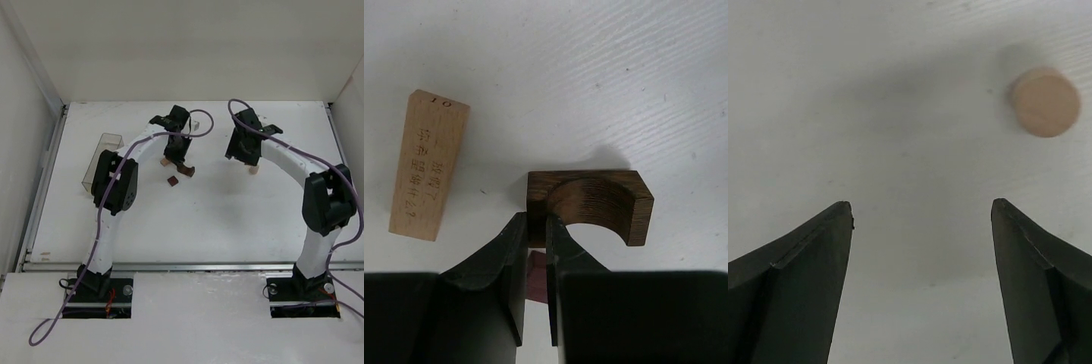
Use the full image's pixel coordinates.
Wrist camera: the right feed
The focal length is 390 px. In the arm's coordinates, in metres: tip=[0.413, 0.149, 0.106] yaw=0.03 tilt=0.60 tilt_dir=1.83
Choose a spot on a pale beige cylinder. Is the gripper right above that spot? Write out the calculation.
Pale beige cylinder: at (1046, 102)
Going straight down, the gripper lands at: (946, 152)
Gap right in the picture ≈ 0.050 m
Gap up in the picture ≈ 0.035 m
Picture right, in the arm's axes = (cos(yaw), sin(yaw)) = (cos(0.03), sin(0.03)) = (1.000, 0.030)
Picture up, in the arm's axes = (-sin(yaw), cos(yaw)) = (-0.030, 1.000)
Move = gap right × picture right + gap up × picture up = 0.050 × (1.000, 0.030) + 0.035 × (-0.030, 1.000) = (0.049, 0.037) m
New position = tip + move = (0.413, 0.149) + (0.049, 0.037) = (0.462, 0.186) m
Length of the move = √(0.049² + 0.037²) = 0.061 m
Lined up (within 0.02 m)? 0.061 ≥ 0.02, so no
